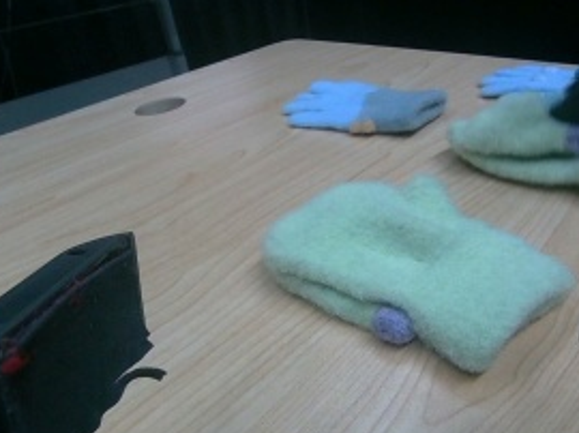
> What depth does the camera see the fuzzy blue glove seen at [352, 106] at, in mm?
Depth: 355 mm.
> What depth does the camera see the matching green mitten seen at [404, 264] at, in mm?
Depth: 179 mm.
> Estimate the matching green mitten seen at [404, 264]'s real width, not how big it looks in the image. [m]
Close to 0.101 m.
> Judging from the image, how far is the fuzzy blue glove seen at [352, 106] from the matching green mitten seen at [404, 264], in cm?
Around 20.8 cm, point to point.
